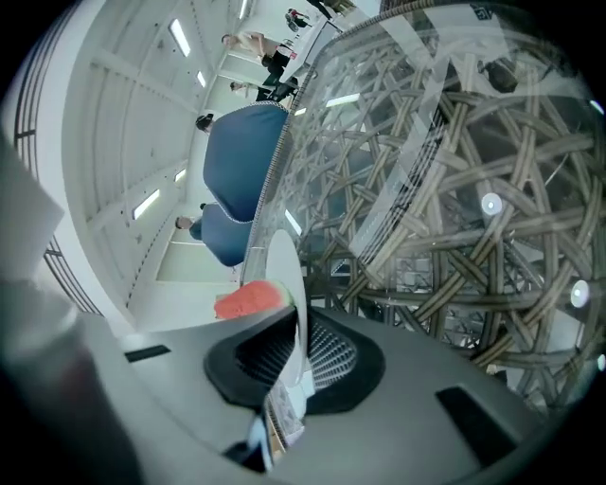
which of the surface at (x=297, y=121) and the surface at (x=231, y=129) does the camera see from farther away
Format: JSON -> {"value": "surface at (x=231, y=129)"}
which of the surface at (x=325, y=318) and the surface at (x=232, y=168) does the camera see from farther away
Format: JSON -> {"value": "surface at (x=232, y=168)"}
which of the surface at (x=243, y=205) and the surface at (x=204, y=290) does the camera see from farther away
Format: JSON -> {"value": "surface at (x=204, y=290)"}
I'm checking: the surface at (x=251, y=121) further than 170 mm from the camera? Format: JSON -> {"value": true}
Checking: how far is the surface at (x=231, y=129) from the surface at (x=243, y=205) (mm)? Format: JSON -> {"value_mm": 293}
